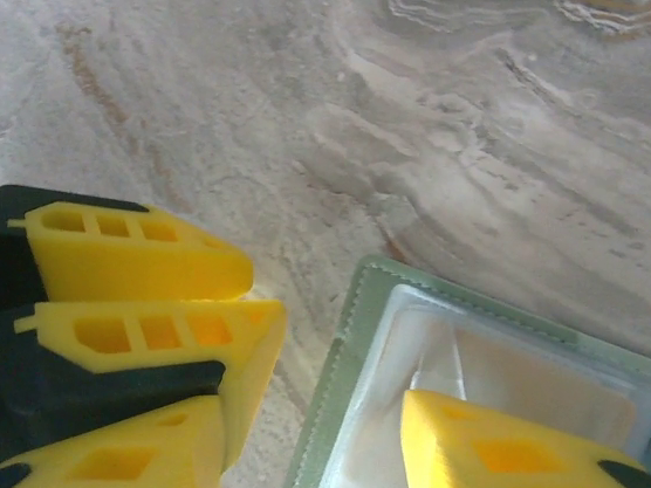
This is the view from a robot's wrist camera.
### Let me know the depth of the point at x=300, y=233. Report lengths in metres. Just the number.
0.147

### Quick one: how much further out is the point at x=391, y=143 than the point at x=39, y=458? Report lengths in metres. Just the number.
0.067

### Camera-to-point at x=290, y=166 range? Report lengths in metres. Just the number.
0.148

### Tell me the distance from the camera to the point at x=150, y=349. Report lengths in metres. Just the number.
0.095

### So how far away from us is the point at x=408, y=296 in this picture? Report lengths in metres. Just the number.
0.130

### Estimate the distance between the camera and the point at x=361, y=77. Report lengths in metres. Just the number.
0.137

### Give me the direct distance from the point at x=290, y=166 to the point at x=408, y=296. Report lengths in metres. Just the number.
0.056

